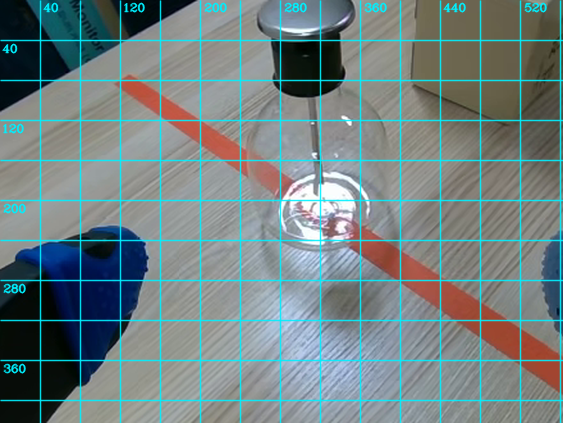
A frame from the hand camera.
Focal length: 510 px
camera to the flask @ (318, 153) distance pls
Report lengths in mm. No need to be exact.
293 millimeters
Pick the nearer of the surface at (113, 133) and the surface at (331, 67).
the surface at (331, 67)
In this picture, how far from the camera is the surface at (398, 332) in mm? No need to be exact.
295 millimeters
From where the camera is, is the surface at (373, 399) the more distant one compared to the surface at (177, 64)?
nope
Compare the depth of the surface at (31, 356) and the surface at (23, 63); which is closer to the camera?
the surface at (31, 356)
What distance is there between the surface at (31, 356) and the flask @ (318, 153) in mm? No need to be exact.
229 millimeters
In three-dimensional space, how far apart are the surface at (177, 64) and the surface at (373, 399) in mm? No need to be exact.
386 millimeters
